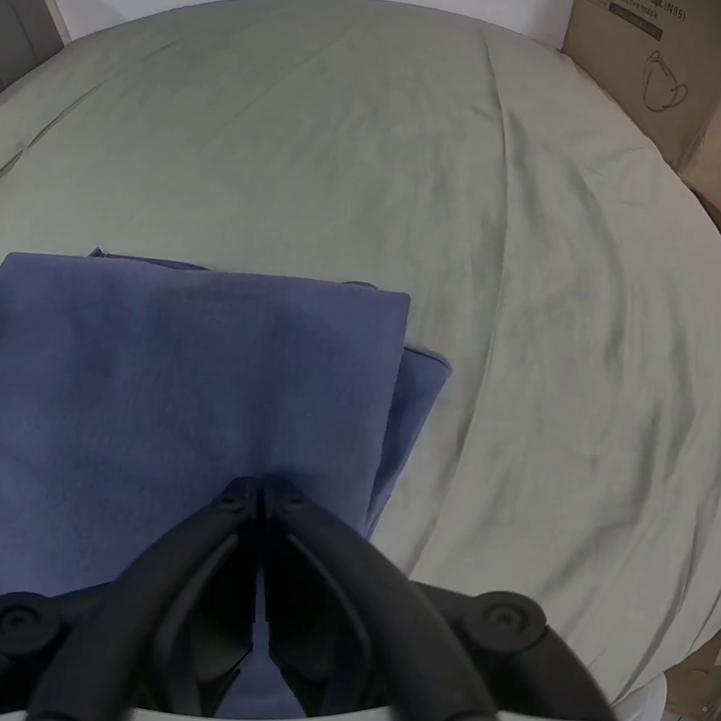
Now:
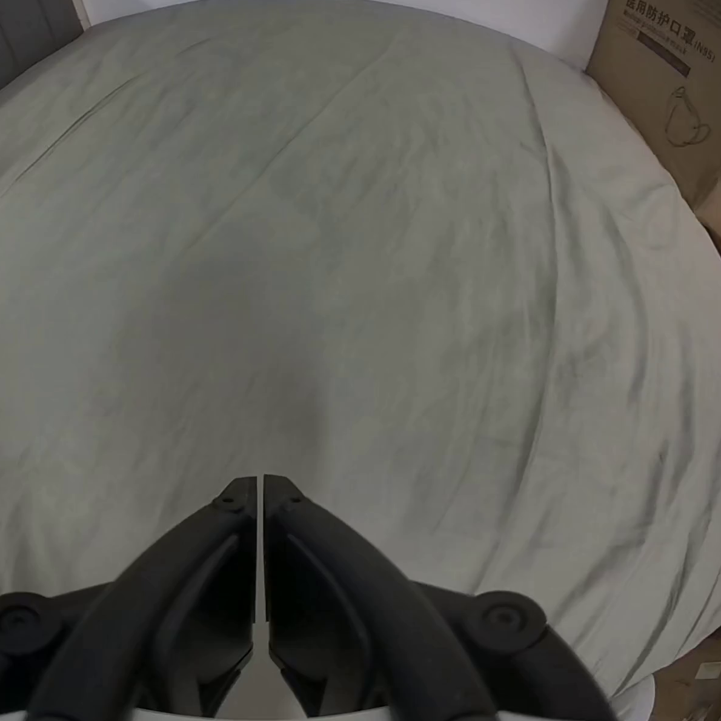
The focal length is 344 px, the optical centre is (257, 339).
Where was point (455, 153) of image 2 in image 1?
[397, 120]
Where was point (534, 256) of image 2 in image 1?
[479, 208]
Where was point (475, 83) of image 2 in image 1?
[432, 58]
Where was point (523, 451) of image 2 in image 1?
[465, 409]
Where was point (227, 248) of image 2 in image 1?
[155, 223]
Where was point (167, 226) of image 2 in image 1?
[107, 211]
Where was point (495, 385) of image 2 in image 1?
[427, 337]
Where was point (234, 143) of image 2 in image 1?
[177, 132]
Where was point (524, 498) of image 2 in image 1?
[469, 463]
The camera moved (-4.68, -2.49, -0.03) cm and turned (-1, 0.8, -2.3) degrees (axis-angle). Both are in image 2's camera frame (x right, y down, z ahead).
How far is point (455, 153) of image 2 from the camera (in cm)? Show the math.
In image 1: (397, 120)
Lens distortion: too large to triangulate
Estimated depth ≈ 23.4 cm
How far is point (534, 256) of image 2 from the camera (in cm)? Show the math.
In image 1: (479, 208)
Lens distortion: too large to triangulate
Estimated depth ≈ 18.5 cm
